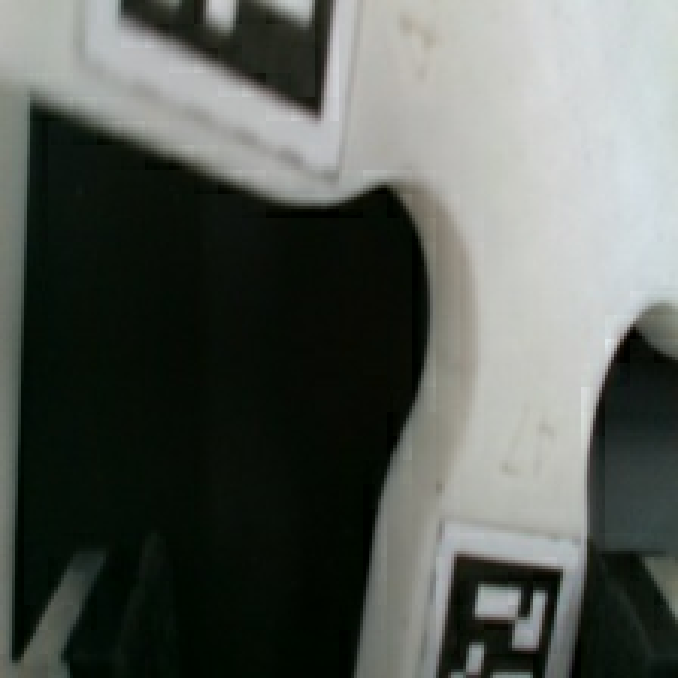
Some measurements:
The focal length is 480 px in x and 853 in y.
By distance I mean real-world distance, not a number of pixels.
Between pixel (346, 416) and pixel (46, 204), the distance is 68 mm.
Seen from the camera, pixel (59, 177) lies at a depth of 102 mm.
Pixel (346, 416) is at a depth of 102 mm.
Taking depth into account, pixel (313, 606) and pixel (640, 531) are 70 mm apart.
